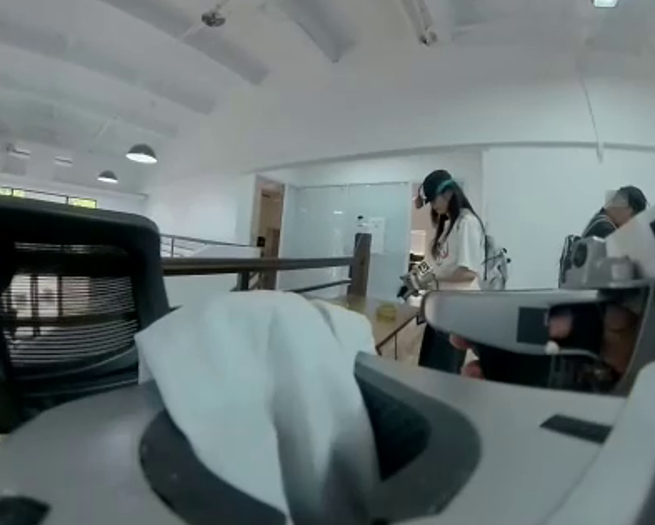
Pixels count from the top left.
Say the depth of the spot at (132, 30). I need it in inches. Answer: Approx. 73.7 in
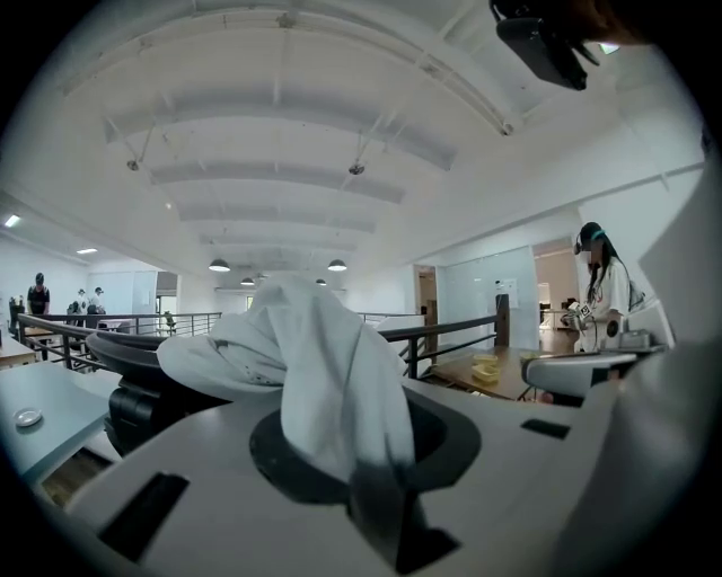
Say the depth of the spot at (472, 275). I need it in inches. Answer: Approx. 156.0 in
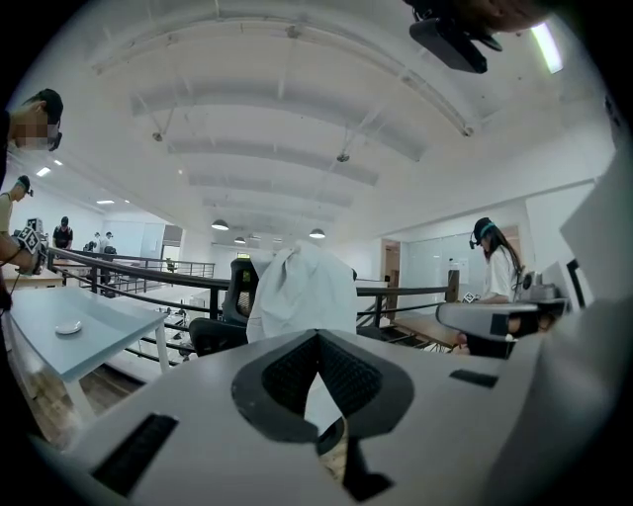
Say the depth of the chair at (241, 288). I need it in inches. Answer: Approx. 13.3 in
